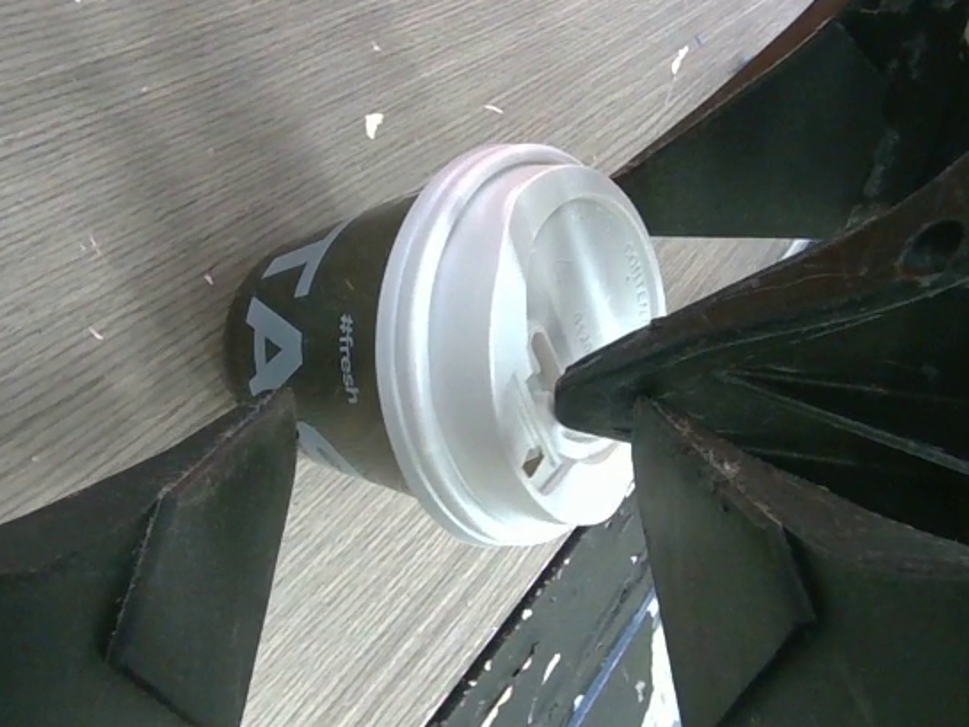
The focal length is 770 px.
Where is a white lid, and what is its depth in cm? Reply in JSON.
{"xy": [523, 281], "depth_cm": 14.9}
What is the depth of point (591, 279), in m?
0.171
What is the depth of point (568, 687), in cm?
32.8
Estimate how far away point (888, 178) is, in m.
0.183
